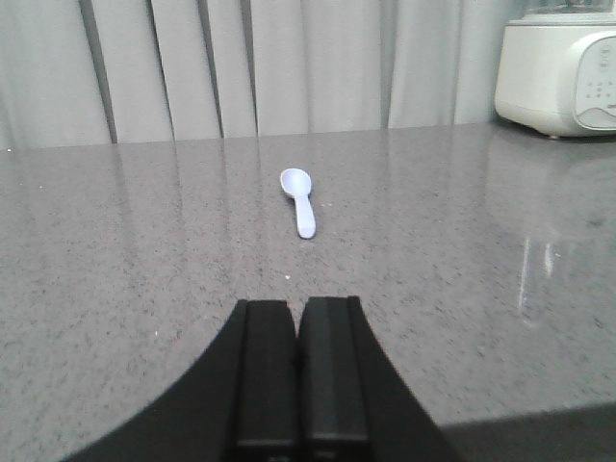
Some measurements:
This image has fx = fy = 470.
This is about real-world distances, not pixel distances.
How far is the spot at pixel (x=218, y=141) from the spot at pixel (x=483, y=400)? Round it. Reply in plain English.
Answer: Straight line: 62 cm.
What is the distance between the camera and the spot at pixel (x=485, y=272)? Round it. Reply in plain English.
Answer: About 38 cm from the camera.
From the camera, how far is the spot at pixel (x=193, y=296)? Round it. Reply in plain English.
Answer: The camera is 36 cm from the spot at pixel (x=193, y=296).
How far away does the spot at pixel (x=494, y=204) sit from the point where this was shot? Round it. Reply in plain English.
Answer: Approximately 51 cm.
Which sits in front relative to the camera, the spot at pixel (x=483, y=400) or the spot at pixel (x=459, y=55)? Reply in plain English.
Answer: It looks like the spot at pixel (x=483, y=400) is nearer.
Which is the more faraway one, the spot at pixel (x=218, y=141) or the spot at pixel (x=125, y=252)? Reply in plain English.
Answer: The more distant is the spot at pixel (x=218, y=141).
